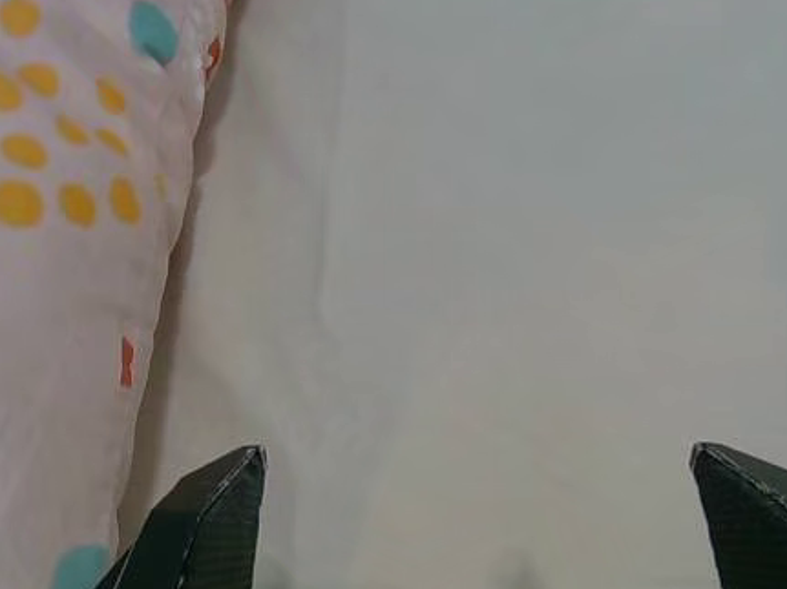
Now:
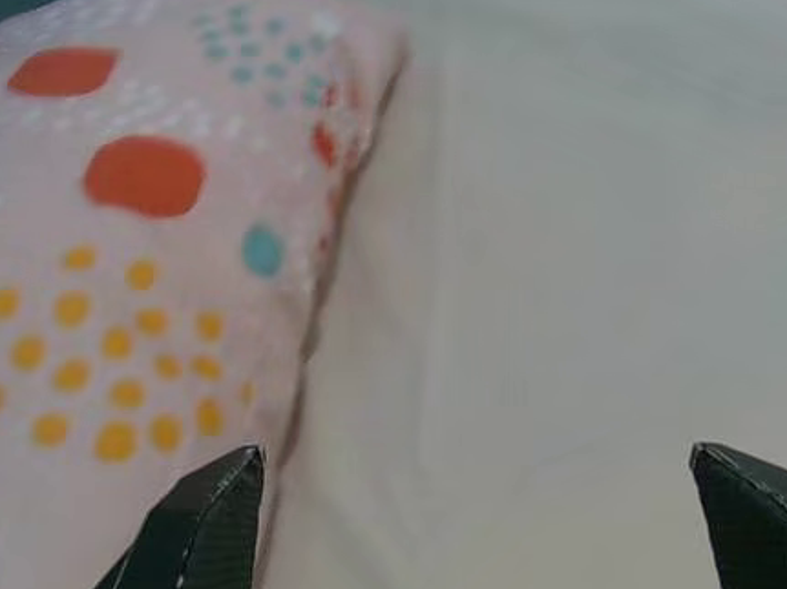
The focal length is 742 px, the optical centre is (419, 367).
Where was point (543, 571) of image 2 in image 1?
[468, 429]
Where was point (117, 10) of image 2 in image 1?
out of view
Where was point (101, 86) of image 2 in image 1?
out of view
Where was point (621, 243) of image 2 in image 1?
[560, 67]
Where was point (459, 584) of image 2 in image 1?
[371, 446]
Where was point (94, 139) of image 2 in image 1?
out of view
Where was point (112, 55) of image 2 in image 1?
out of view
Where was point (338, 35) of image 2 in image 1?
out of view
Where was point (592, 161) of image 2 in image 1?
out of view
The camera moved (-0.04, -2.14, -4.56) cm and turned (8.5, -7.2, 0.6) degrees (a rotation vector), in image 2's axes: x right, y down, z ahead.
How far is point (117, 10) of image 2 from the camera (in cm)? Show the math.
Match in image 1: out of view, so can't triangulate
Estimated depth ≈ 45.2 cm
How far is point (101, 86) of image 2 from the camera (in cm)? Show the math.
Match in image 1: out of view, so can't triangulate
Estimated depth ≈ 37.9 cm
